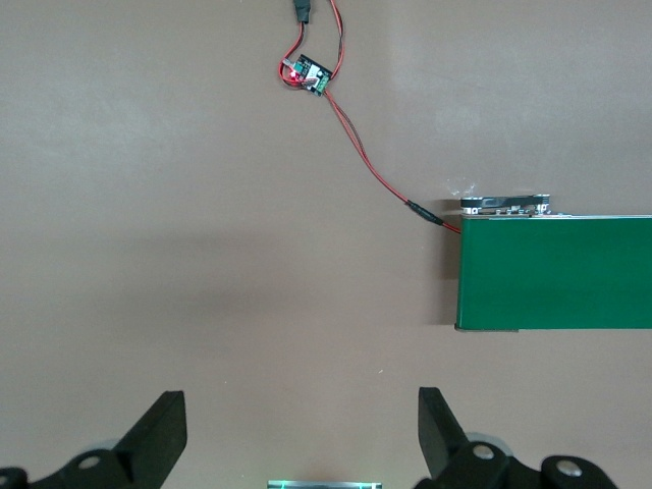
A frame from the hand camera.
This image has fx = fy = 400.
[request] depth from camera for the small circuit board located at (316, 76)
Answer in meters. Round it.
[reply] 0.52 meters
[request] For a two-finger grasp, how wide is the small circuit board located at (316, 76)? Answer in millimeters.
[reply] 32 millimeters
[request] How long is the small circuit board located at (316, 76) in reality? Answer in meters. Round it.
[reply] 0.05 meters
